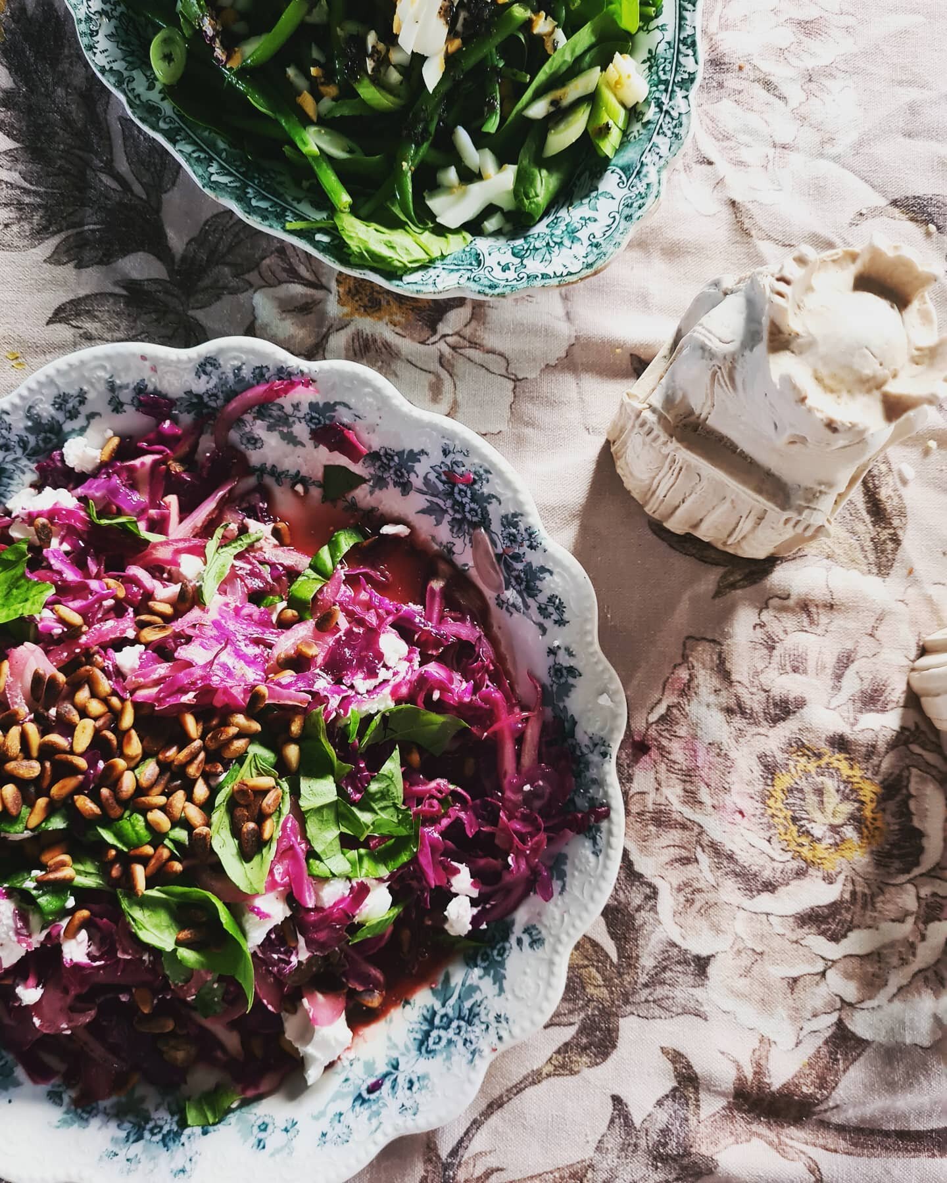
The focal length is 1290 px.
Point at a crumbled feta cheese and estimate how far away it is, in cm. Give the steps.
Pixel: (316, 1041)
Endpoints: (285, 1014), (331, 1061)
Apparent size = √((331 - 285)² + (1061 - 1014)²) = 66 px
True size ≈ 2.2 cm
Depth = focal length · true size / apparent size = 1290 · 2.2 / 66 = 43.0 cm
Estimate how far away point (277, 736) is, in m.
0.428
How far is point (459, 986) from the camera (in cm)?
45.0
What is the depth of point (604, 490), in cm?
50.0
